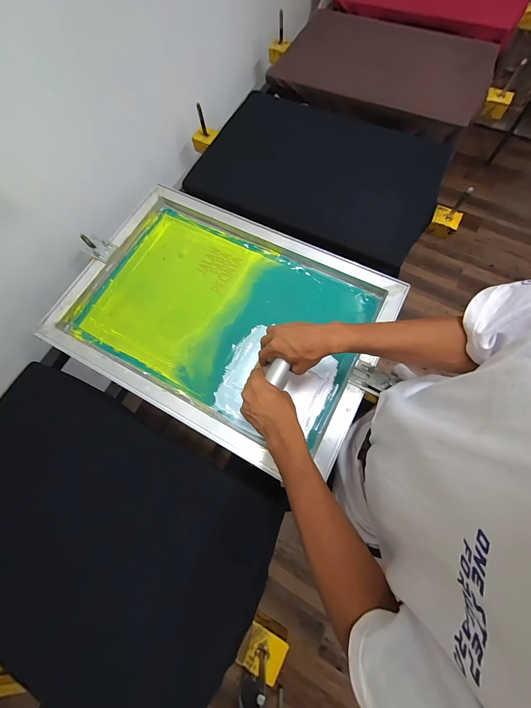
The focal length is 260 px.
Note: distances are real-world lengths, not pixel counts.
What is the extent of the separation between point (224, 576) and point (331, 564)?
0.926ft

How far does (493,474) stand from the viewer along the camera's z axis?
0.174m

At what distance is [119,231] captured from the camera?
2.093 ft

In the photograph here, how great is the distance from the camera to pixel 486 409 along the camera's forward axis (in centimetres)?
21.3

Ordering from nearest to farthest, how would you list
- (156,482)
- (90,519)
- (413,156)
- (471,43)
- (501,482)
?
(501,482), (90,519), (156,482), (413,156), (471,43)

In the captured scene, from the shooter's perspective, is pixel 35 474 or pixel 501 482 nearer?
pixel 501 482

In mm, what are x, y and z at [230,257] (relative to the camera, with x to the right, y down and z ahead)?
(-84, -231, 623)

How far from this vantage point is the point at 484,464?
0.183 m

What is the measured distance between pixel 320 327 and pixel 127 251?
0.527 meters

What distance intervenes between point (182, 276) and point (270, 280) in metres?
0.206

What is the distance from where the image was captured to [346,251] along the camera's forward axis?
0.620 metres

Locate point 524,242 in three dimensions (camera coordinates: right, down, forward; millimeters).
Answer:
(1602, -688, 1614)

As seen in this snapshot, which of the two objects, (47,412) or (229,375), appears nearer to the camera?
(229,375)

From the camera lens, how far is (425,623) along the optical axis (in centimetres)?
18.9

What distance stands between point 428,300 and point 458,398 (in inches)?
58.83

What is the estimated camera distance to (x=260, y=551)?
0.513 metres

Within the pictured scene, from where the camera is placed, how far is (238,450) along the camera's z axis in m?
0.471

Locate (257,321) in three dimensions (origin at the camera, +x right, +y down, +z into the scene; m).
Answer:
(-0.018, -0.072, 0.574)

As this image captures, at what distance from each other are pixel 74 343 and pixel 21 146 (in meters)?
0.746

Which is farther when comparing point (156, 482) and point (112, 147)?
point (112, 147)

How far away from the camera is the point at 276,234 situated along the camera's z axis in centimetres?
60.8

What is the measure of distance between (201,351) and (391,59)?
117.9 centimetres

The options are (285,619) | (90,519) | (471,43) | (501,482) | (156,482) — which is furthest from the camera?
(285,619)
